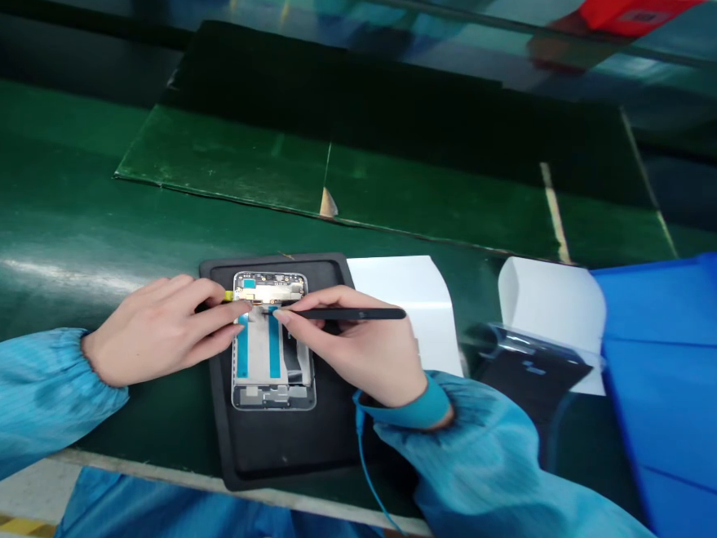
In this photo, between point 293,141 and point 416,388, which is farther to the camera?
point 293,141

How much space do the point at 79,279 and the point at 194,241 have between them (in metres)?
0.132

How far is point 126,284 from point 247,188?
0.652ft

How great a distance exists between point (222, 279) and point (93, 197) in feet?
0.641

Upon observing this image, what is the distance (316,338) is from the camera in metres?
0.217

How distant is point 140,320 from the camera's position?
0.461 ft

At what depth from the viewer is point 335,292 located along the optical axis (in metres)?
0.232

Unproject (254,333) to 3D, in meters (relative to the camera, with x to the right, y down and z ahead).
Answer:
(-0.090, 0.084, 0.242)

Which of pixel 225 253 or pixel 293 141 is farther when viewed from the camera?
pixel 293 141

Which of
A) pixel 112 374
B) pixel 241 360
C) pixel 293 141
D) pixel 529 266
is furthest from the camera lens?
pixel 529 266

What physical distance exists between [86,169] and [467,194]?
48.3 centimetres

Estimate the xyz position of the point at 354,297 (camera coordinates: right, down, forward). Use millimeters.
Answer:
(-3, 30, 230)

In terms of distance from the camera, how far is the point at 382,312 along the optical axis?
8.65 inches

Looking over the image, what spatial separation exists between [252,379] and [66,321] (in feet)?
0.629

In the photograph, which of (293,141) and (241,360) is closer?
(241,360)

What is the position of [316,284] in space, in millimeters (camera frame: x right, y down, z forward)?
(-38, 22, 289)

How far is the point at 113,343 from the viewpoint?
0.435ft

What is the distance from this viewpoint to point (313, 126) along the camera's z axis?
14.02 inches

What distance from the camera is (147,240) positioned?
8.43 inches

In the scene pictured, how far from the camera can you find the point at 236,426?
215 mm

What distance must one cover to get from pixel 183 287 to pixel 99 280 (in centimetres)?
11.9

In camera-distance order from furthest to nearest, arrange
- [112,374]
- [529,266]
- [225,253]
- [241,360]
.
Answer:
1. [529,266]
2. [225,253]
3. [241,360]
4. [112,374]

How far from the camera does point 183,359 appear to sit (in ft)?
0.538
